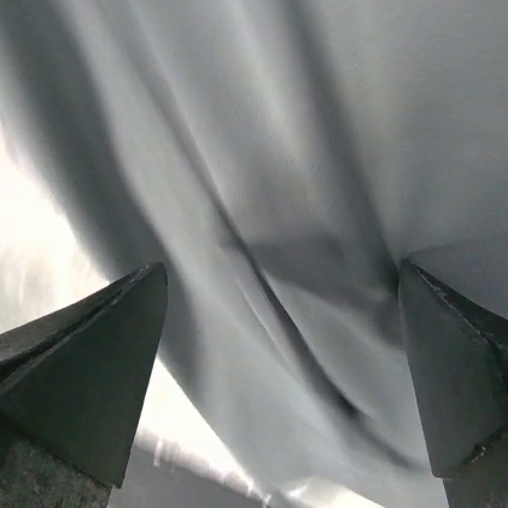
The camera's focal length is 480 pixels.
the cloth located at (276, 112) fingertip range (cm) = 5
